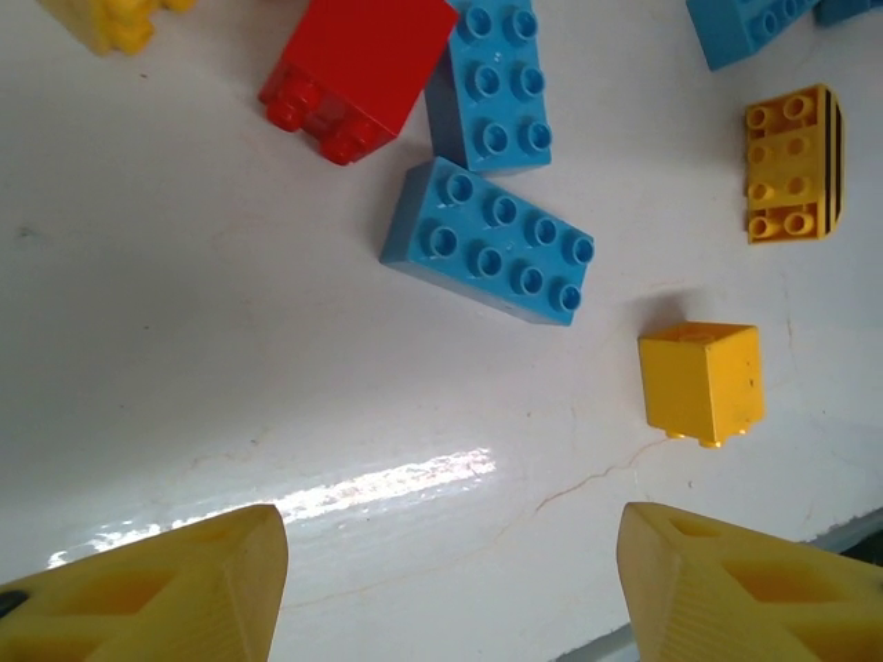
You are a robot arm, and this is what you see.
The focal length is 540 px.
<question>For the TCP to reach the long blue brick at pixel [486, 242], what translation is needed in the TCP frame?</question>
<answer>Right by 0.011 m, then up by 0.026 m, then forward by 0.087 m.</answer>
